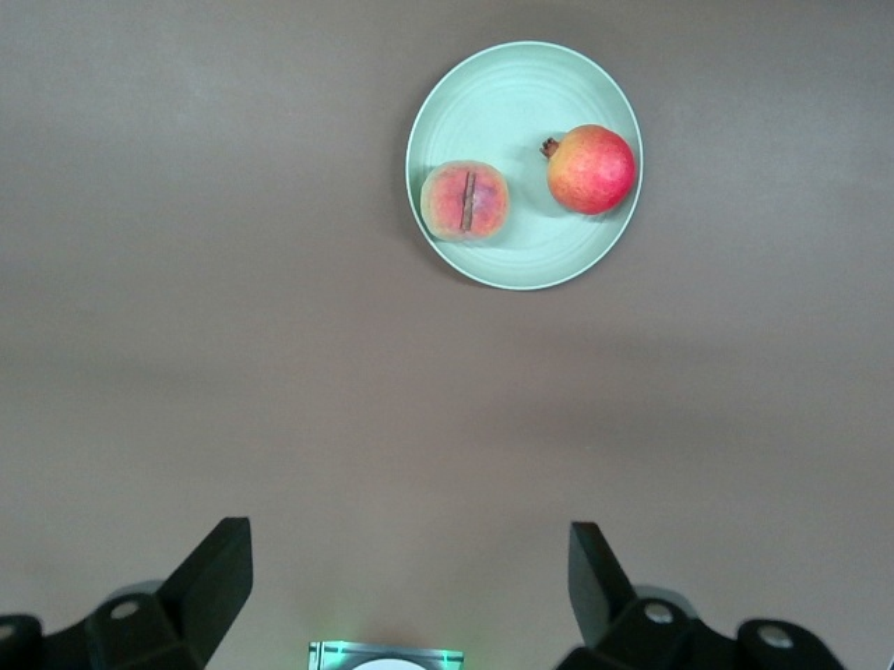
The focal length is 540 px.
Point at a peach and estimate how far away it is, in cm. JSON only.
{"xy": [464, 198], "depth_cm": 43.7}
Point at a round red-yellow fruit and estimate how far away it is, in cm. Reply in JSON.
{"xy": [591, 170], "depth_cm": 47.0}
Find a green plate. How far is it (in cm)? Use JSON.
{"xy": [517, 94], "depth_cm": 51.1}
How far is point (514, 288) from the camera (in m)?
0.54
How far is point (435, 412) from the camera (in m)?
0.59
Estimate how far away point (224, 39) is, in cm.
49.3
